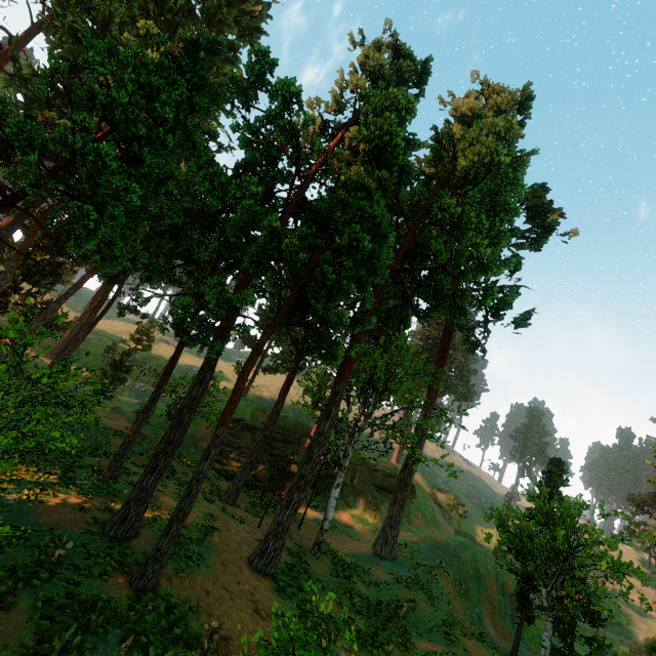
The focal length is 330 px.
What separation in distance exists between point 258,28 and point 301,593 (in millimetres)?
64855

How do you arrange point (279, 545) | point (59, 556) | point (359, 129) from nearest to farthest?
point (59, 556)
point (279, 545)
point (359, 129)

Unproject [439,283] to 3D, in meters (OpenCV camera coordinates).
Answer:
(9.48, -3.80, 27.95)

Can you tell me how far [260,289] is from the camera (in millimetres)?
19984

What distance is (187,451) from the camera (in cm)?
3372

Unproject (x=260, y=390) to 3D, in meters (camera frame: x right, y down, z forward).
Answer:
(-13.33, 12.31, 65.12)

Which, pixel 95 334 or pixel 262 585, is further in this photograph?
pixel 95 334

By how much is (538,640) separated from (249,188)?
46858mm

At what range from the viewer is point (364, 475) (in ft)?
140

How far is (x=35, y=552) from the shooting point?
450 inches

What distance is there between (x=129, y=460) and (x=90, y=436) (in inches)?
177

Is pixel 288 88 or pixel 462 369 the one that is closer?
pixel 288 88

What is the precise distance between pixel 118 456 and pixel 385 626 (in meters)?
17.4

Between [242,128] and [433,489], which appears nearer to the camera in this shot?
[242,128]

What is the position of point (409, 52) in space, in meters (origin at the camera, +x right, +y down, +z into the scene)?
(6.34, -21.42, 25.53)

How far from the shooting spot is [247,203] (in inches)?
568

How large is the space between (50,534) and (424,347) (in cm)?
5421

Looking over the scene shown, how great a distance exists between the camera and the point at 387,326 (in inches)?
1583

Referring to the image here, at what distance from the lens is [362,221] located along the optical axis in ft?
57.8

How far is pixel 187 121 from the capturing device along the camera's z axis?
1605cm

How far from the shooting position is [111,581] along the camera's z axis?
11352mm

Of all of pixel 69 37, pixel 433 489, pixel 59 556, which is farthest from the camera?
pixel 433 489

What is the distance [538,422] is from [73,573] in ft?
282
